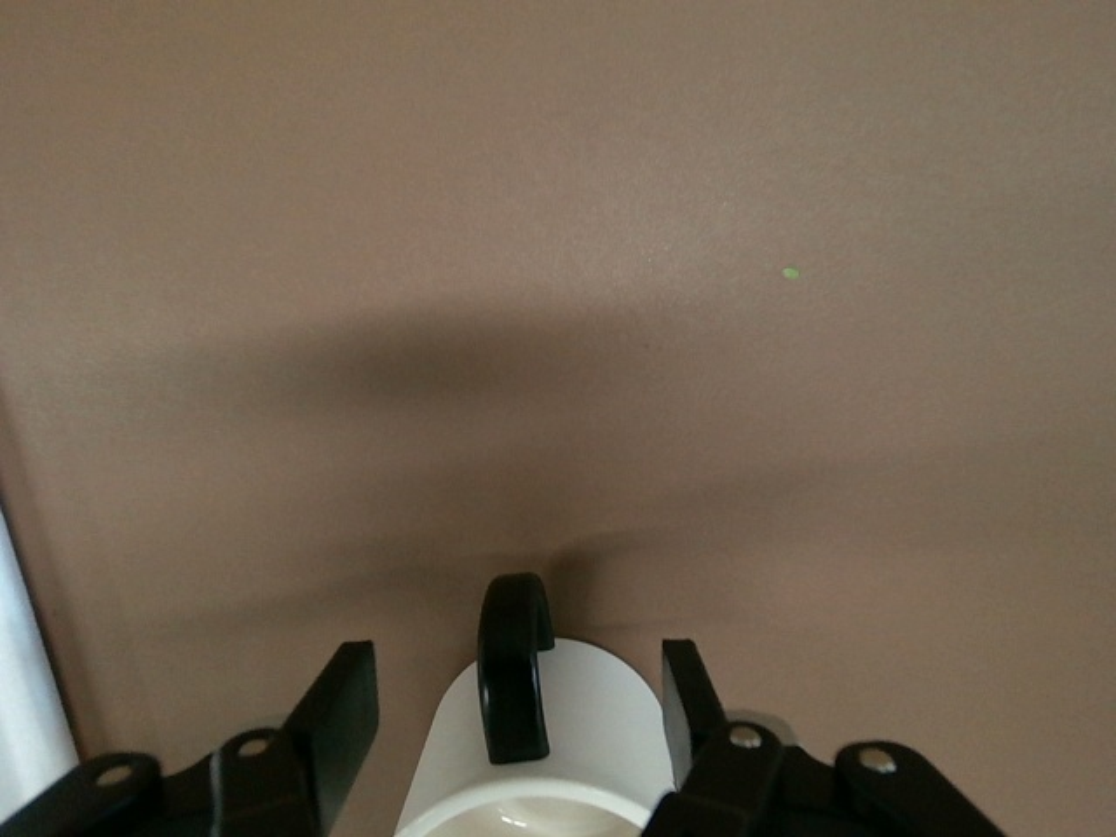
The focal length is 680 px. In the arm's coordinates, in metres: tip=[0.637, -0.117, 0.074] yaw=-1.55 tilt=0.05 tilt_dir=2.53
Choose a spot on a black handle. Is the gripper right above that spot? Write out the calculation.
Black handle: at (517, 672)
Spot straight below the gripper: (524, 623)
Error right in the picture ~ -0.001 m
Error up in the picture ~ -0.008 m
Picture right, in the arm's axes = (cos(yaw), sin(yaw)) = (cos(-1.55), sin(-1.55)) = (0.021, -1.000)
Picture up, in the arm's axes = (-sin(yaw), cos(yaw)) = (1.000, 0.021)
Move = error right * picture right + error up * picture up = -0.001 * (0.021, -1.000) + (-0.008) * (1.000, 0.021) = (-0.008, 0.001) m
Goal = tip + move = (0.637, -0.117) + (-0.008, 0.001) = (0.629, -0.116) m
Length of the move = sqrt((-0.008)**2 + 0.001**2) = 0.008 m
Lined up (within 0.02 m)? 0.008 < 0.02, so yes
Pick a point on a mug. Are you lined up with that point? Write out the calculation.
Mug: at (602, 733)
Spot straight below the gripper: (524, 623)
Error right in the picture ~ 0.021 m
Error up in the picture ~ -0.034 m
Picture right, in the arm's axes = (cos(yaw), sin(yaw)) = (cos(-1.55), sin(-1.55)) = (0.021, -1.000)
Picture up, in the arm's axes = (-sin(yaw), cos(yaw)) = (1.000, 0.021)
Move = error right * picture right + error up * picture up = 0.021 * (0.021, -1.000) + (-0.034) * (1.000, 0.021) = (-0.034, -0.022) m
Goal = tip + move = (0.637, -0.117) + (-0.034, -0.022) = (0.603, -0.139) m
Length of the move = sqrt((-0.034)**2 + (-0.022)**2) = 0.040 m
Lined up (within 0.02 m)? 0.040 >= 0.02, so no
